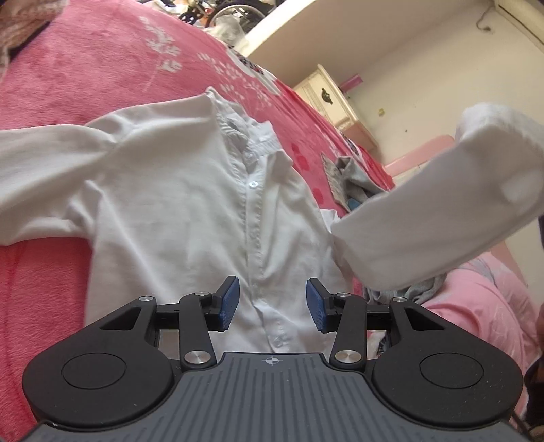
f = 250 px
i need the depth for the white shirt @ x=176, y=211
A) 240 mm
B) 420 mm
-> A) 240 mm
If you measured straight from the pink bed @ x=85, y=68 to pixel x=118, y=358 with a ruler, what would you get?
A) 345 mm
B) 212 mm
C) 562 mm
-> A) 345 mm
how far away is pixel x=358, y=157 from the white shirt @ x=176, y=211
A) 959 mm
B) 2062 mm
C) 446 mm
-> A) 959 mm
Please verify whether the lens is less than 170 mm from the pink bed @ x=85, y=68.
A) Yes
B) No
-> B) No
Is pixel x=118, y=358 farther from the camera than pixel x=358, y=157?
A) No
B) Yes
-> A) No
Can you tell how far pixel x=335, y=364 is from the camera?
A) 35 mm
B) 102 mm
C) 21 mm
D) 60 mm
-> D) 60 mm
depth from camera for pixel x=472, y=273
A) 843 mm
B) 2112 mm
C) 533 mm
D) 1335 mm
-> C) 533 mm
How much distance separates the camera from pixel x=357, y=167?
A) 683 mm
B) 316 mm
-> A) 683 mm
